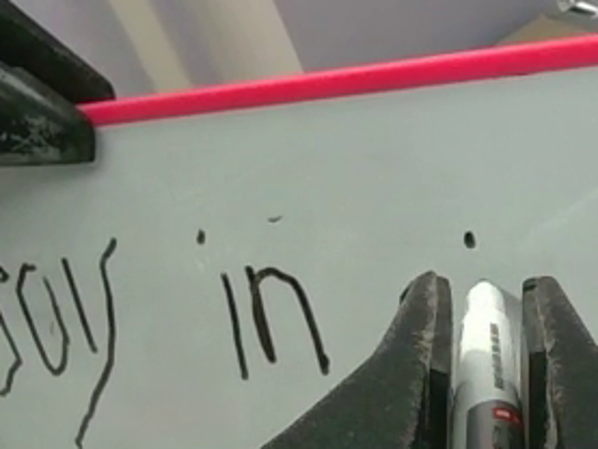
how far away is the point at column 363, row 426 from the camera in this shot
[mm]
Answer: 93 mm
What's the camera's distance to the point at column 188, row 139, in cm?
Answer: 24.8 cm
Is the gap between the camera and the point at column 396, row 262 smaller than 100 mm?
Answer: no
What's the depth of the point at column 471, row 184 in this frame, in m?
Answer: 0.208 m
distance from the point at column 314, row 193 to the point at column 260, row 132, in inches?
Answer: 0.8 in
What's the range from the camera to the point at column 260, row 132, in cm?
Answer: 23.7 cm
